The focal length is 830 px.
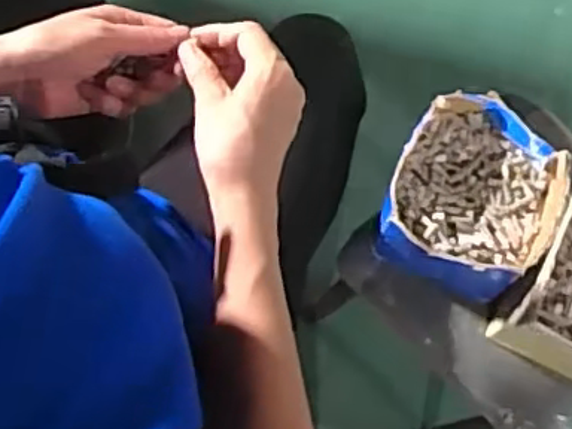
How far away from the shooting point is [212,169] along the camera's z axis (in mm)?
490

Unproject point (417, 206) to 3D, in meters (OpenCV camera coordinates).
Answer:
(0.115, -0.007, 0.730)

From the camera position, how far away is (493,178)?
772 millimetres

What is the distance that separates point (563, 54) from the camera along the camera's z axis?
1.306 metres

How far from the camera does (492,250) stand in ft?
2.407

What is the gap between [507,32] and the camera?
1323 mm

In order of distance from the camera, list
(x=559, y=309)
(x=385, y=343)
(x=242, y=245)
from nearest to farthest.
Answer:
(x=242, y=245) → (x=559, y=309) → (x=385, y=343)

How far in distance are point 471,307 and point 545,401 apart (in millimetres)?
109

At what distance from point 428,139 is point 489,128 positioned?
5.8 cm

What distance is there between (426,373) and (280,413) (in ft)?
2.378

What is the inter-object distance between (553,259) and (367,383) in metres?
0.565

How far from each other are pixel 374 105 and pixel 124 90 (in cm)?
80.1

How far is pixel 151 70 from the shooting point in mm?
535

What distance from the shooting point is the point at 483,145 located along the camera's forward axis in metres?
0.768

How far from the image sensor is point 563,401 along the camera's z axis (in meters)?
0.774

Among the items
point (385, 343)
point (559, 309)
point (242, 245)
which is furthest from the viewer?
point (385, 343)

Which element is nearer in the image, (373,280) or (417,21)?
(373,280)

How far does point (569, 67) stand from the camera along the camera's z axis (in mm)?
1298

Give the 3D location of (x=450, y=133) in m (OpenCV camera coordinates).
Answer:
(0.151, -0.074, 0.764)

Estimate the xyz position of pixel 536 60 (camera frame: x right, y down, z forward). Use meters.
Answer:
(0.394, -0.242, 1.308)

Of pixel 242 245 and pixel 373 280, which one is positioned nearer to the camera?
pixel 242 245

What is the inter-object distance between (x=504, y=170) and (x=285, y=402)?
38.4cm

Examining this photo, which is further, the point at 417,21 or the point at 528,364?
the point at 417,21
